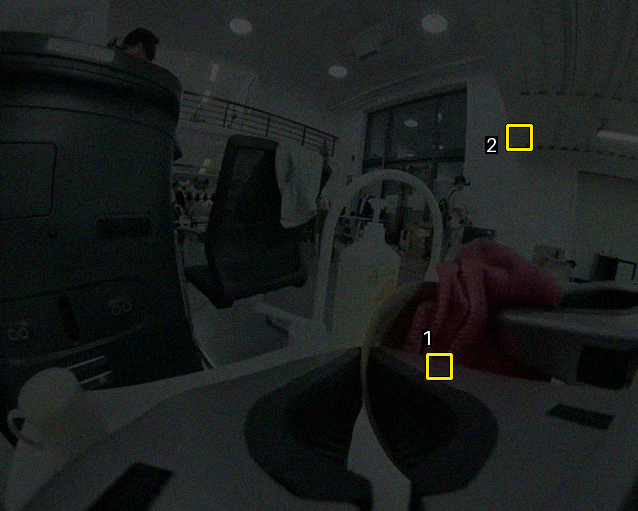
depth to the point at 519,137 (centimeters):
209
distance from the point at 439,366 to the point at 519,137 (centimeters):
428
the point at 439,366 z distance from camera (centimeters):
7
